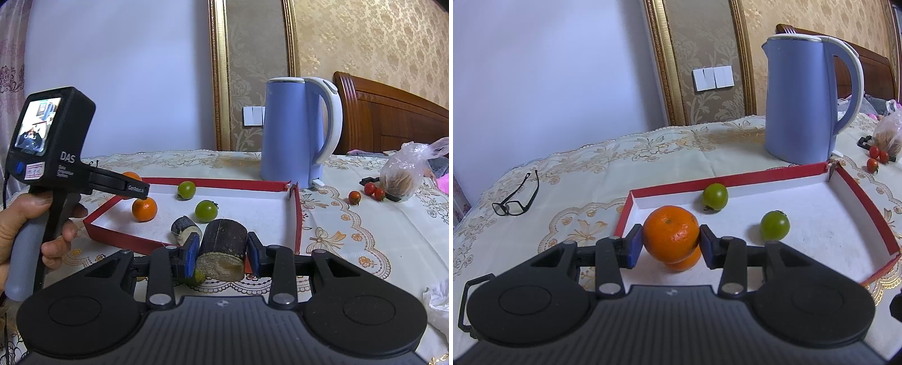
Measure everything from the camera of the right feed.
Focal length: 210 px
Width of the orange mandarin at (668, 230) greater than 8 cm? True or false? False
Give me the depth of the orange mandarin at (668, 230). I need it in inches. Roughly 5.0 in
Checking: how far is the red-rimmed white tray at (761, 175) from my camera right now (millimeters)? Roughly 274 mm
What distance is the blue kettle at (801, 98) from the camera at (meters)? Roughly 0.277 m
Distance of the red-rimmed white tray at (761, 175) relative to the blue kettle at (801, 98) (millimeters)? Roughly 154 mm
